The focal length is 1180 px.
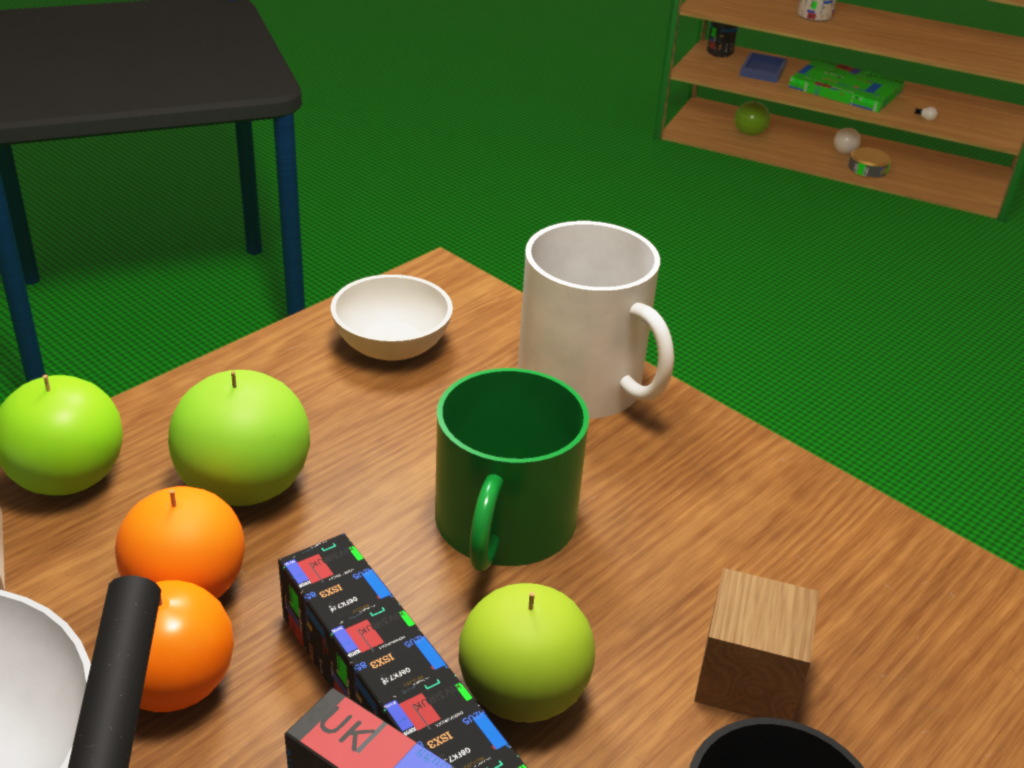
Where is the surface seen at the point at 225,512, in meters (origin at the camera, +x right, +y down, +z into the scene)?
(-0.152, 0.068, 0.627)

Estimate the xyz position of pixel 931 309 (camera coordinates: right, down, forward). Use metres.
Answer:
(0.747, -0.133, 2.100)

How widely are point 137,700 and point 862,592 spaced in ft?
1.345

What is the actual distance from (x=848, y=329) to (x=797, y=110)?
93.3 cm

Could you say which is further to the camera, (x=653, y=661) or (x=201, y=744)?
(x=653, y=661)

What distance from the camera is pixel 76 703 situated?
55.4 centimetres

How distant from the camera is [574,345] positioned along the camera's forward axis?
758 millimetres

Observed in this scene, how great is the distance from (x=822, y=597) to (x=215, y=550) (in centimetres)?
33.8

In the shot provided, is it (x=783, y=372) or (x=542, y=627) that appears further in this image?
(x=783, y=372)

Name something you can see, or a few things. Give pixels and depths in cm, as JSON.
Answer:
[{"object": "mug", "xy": [592, 319], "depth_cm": 74.5}, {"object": "cube", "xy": [757, 646], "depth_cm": 57.5}]

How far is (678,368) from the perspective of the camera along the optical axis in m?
1.912

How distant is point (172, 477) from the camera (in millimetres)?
724

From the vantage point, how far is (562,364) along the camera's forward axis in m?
0.770

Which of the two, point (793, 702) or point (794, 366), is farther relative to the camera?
point (794, 366)

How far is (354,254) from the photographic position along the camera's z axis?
2.143 meters

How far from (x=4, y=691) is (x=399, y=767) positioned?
0.236m

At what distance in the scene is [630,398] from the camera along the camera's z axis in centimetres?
80.2

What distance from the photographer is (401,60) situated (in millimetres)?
2893
